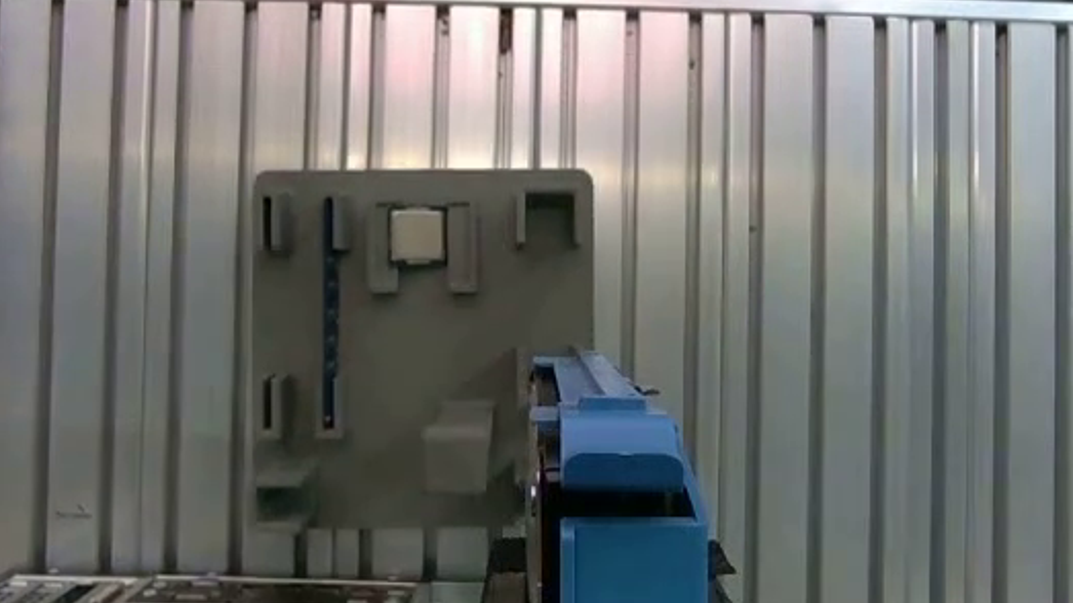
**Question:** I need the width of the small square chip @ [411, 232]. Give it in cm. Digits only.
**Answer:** 3.2

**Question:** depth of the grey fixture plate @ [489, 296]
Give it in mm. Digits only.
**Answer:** 498

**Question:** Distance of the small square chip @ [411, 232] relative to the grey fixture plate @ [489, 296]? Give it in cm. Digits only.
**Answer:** 6.1

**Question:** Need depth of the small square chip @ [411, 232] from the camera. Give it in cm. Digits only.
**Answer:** 48.9

